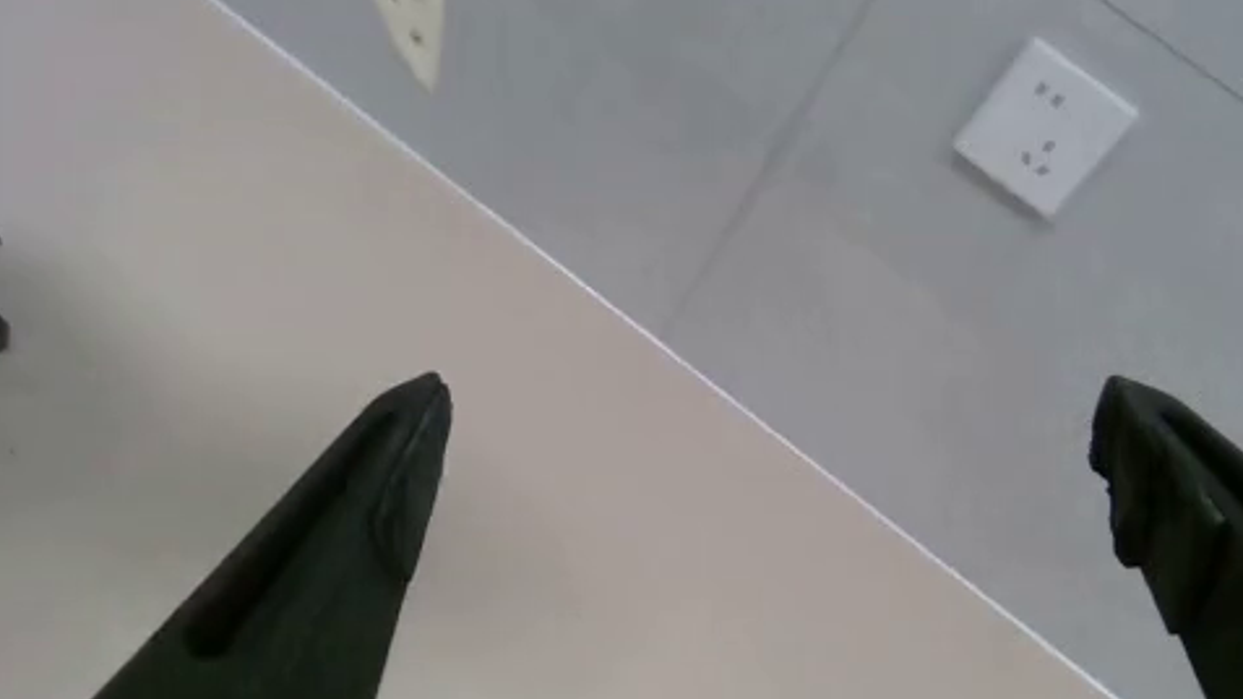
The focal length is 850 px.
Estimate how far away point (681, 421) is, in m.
0.597
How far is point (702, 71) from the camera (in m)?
0.655
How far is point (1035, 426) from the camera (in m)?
0.666
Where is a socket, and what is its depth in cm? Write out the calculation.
Pixel: (1048, 123)
Edges: (992, 89), (1095, 166)
Size in the image = √((1095 - 992)² + (166 - 89)²) = 129 px
Real size ≈ 8.7 cm
Distance from the camera = focal length × real size / size in the image = 850 × 8.7 / 129 = 57.3 cm
